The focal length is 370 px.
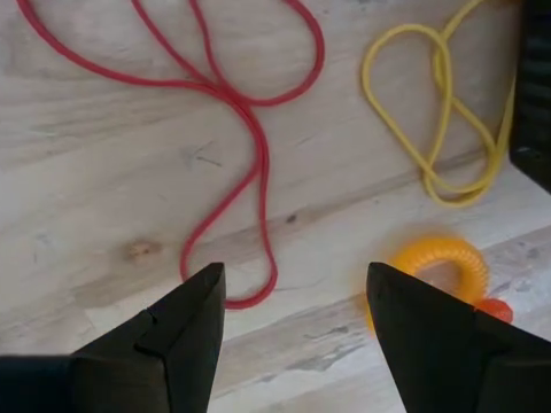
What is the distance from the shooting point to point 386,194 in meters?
0.140

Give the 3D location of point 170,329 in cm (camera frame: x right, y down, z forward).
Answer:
(-1.9, 2.2, 6.6)

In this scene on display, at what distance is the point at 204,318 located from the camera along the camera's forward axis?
79 mm

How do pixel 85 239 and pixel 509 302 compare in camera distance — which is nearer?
pixel 85 239

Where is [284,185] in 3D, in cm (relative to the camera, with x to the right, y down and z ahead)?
(0.3, -0.7, 13.1)

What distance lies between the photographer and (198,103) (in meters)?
0.116

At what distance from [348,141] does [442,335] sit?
75 mm

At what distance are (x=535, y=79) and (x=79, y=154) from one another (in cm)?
14.7

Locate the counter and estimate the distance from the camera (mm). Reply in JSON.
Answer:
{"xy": [28, 196], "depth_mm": 117}

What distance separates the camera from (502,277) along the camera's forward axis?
166 mm

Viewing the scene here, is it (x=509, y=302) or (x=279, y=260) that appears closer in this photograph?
(x=279, y=260)

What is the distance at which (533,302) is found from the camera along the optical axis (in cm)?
17.5

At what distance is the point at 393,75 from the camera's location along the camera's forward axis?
0.123 metres

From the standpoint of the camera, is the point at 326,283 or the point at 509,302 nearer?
the point at 326,283

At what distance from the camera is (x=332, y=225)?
0.141 metres

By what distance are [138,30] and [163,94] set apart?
0.061 feet

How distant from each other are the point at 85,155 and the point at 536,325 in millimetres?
211

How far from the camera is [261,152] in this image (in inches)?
4.93

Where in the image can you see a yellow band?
(442, 126)

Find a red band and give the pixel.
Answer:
(263, 154)
